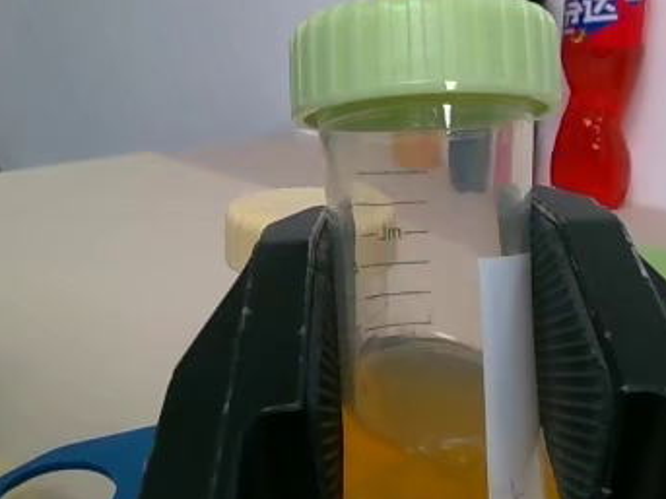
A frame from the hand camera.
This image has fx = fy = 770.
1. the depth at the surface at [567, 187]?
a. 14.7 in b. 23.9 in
b
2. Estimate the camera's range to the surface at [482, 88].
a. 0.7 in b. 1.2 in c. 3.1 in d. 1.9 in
c
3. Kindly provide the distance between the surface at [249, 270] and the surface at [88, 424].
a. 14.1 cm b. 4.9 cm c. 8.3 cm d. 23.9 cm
d
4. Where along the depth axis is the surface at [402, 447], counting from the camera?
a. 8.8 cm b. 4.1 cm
a
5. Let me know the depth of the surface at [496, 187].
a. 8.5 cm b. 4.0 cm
a
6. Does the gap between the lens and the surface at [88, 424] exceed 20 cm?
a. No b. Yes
b
